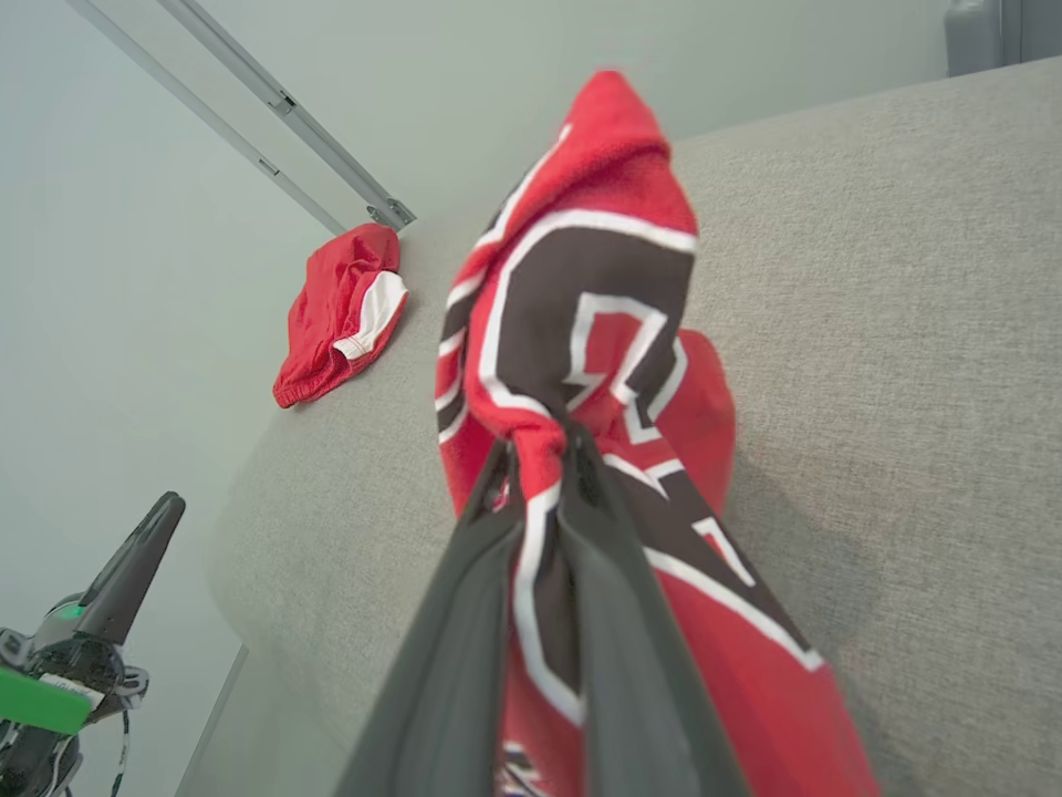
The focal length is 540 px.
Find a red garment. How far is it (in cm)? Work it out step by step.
Pixel: (343, 317)
Opposite edges: (313, 400), (377, 224)
Size in the image = √((377 - 313)² + (400 - 224)²) = 187 px
True size ≈ 19.9 cm
Distance = focal length × true size / size in the image = 540 × 19.9 / 187 = 57.5 cm
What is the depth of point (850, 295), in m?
0.264
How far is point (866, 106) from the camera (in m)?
0.345
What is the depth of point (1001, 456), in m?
0.194
